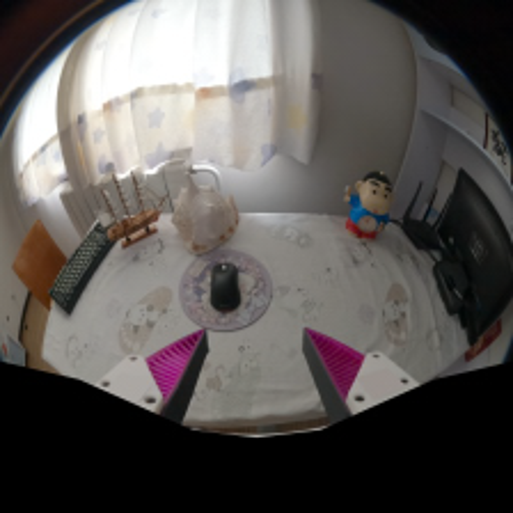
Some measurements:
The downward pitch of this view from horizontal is 50 deg.
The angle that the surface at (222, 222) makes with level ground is 86 deg.
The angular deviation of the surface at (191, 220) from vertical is 23 deg.
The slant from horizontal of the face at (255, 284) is 1 deg.
